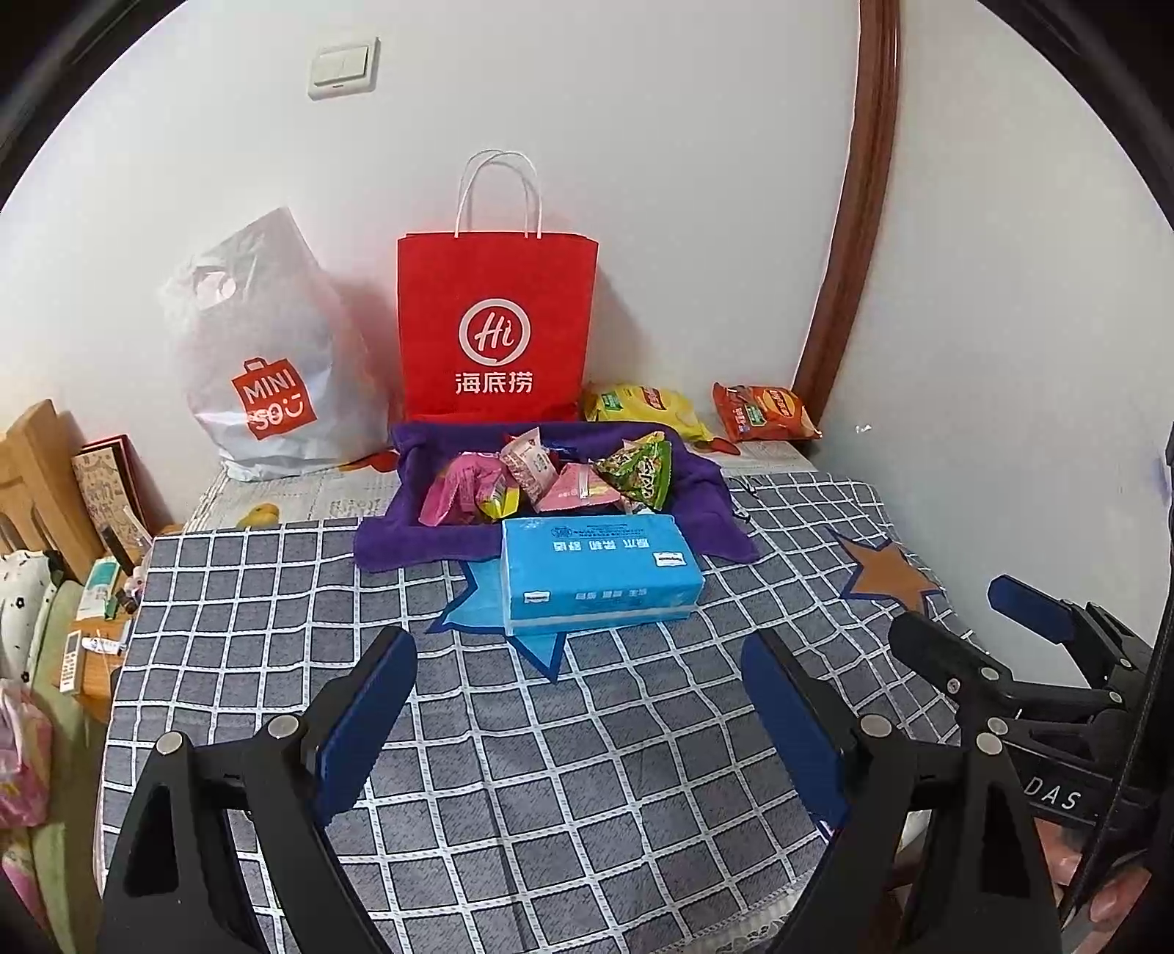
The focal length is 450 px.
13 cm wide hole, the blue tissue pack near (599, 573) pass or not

Yep.

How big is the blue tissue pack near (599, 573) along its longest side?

About 15.7 cm.

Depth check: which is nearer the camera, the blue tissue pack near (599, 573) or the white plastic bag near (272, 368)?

The blue tissue pack.

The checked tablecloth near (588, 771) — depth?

About 26.2 cm.

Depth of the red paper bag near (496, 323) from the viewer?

About 49.3 cm.

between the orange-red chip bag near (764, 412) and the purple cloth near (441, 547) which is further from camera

The orange-red chip bag.

